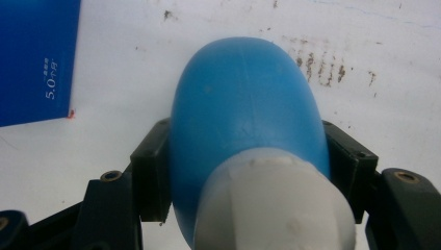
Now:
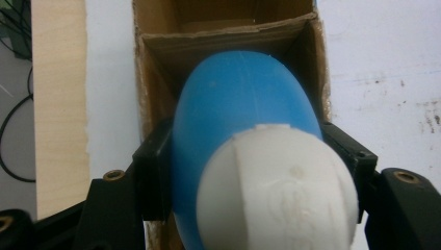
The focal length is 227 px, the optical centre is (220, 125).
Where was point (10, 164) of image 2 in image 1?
out of view
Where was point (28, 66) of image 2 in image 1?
out of view
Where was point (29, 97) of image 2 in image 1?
out of view
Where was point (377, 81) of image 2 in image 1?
out of view
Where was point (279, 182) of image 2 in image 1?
moved
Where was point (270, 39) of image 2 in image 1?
out of view
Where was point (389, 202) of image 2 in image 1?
on the gripper
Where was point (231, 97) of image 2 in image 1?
moved
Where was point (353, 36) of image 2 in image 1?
out of view
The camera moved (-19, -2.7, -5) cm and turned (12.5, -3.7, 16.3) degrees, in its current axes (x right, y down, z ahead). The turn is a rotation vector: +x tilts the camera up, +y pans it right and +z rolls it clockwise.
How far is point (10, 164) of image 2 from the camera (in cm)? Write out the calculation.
Match in image 1: out of view, so can't triangulate
Depth: about 100.2 cm
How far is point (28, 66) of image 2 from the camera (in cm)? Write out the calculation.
Match in image 1: out of view, so can't triangulate
Depth: about 103.0 cm
